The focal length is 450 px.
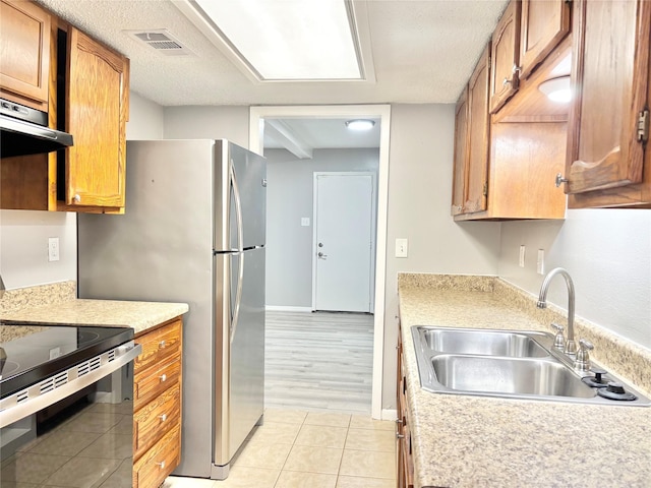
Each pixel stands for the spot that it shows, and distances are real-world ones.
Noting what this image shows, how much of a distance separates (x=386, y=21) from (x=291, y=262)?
16.1 feet

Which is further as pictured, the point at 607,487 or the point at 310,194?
the point at 310,194

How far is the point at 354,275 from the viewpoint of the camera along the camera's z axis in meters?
6.41

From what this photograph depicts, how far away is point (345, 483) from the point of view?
7.48 ft

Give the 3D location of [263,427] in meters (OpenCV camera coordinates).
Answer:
(-0.40, 1.18, 2.90)

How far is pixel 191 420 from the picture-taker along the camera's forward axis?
7.55ft

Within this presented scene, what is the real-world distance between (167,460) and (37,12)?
1.98 m

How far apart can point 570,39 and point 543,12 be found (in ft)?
0.68

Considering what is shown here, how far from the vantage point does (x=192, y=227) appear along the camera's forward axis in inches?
88.4

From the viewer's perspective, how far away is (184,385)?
2301 millimetres

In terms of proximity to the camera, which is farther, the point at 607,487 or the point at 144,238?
the point at 144,238

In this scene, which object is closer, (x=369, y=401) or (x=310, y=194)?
(x=369, y=401)

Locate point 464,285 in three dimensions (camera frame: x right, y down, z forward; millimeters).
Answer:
(926, 275, 3000)

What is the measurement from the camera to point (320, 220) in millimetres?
6434

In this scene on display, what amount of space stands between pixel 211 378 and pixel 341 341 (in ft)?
9.27

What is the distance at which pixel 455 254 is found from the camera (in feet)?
9.94

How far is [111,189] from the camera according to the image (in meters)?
2.10

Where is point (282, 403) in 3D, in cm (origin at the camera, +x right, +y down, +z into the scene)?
(-32, 116, 329)

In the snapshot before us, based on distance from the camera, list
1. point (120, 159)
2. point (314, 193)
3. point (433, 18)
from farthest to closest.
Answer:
1. point (314, 193)
2. point (120, 159)
3. point (433, 18)

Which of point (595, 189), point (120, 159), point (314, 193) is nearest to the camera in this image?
point (595, 189)

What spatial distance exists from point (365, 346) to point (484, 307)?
2.57 metres

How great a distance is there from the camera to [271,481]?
2.30 metres

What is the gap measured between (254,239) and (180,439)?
1134 mm
